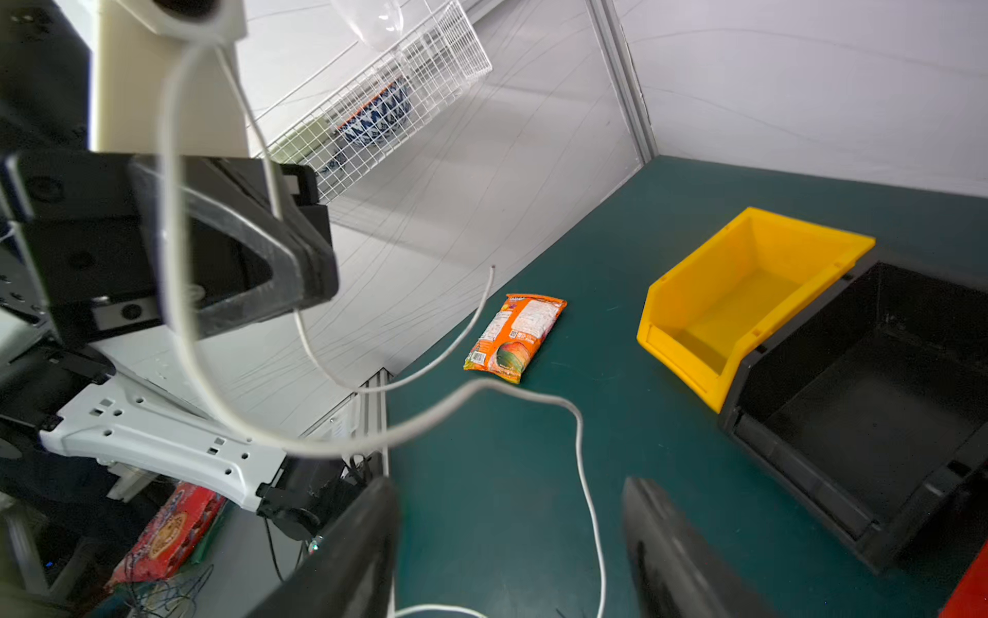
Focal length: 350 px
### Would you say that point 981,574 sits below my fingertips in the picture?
yes

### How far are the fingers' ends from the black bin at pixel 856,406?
350 millimetres

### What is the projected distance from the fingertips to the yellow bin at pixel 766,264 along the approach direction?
312 millimetres

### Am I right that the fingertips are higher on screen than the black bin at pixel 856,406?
no

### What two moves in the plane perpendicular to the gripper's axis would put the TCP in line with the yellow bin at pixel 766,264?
right: 293 millimetres; down: 55 millimetres

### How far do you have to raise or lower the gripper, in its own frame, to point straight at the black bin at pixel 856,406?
down: 115 millimetres

